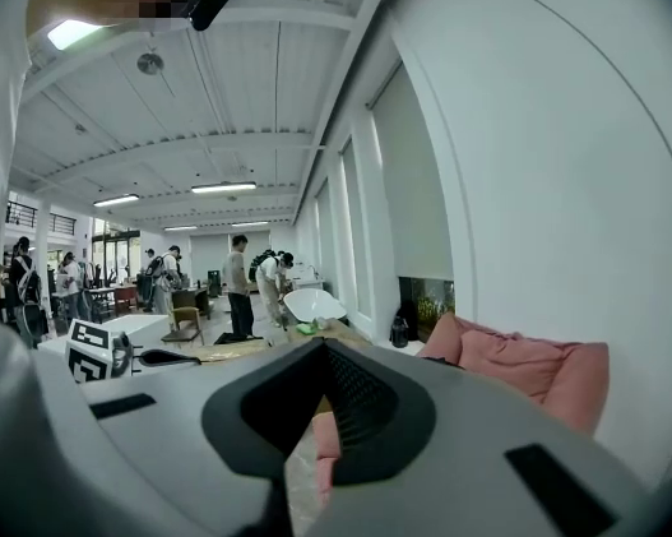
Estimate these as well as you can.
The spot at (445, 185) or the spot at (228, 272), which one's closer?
The spot at (445, 185).

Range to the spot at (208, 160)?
2.48 m.

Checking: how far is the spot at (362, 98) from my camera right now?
1.39 m.

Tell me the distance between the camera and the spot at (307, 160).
2.79 m.

